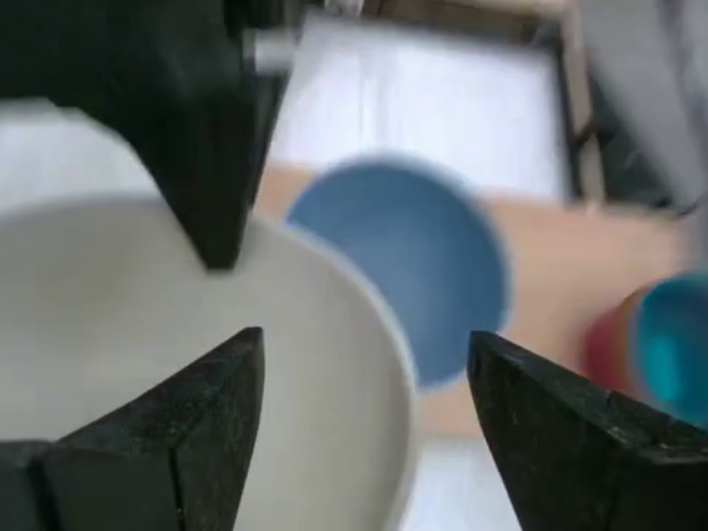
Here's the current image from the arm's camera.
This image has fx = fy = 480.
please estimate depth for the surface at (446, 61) 68.6 centimetres.
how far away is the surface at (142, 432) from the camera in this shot 6.0 centimetres.
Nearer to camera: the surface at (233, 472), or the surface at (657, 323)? The surface at (233, 472).
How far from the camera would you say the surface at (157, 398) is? 6.9 centimetres.
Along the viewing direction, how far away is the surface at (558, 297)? 39.9 centimetres.
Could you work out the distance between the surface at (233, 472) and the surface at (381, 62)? 65.8 centimetres.
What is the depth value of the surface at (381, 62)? 65.7 centimetres.
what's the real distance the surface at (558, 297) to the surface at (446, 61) 42.8 centimetres.
